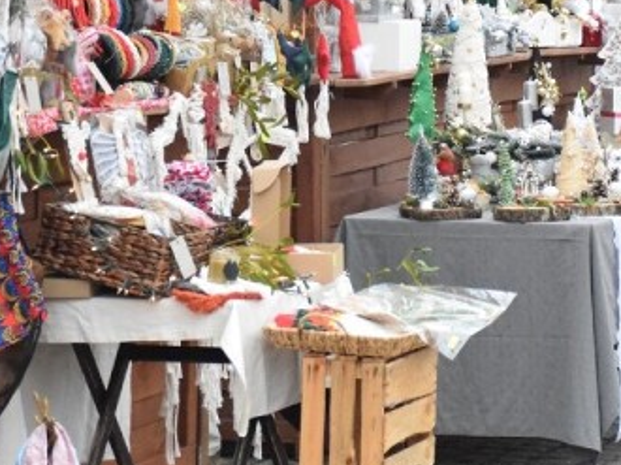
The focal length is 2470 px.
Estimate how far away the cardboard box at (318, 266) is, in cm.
685.2
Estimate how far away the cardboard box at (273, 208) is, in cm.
786.3
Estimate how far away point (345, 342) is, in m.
5.996
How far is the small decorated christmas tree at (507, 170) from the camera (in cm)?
807.8
